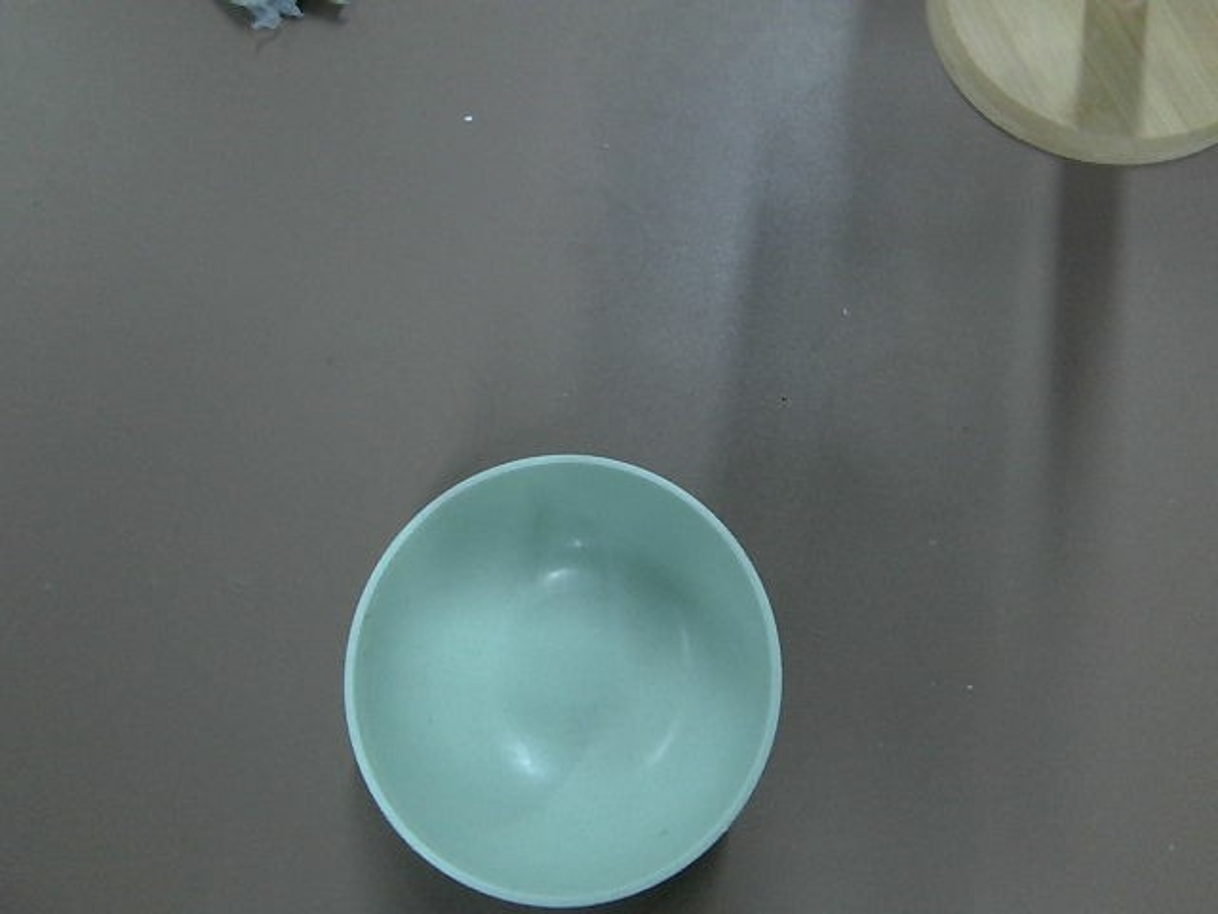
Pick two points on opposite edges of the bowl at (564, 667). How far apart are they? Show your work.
Physical size ~ 13.3 cm
Edges: (345, 680), (779, 680)
Size in pixels = 779 - 345 = 434 px
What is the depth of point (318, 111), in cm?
38.9
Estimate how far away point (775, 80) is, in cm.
37.9
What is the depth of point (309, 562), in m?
0.34
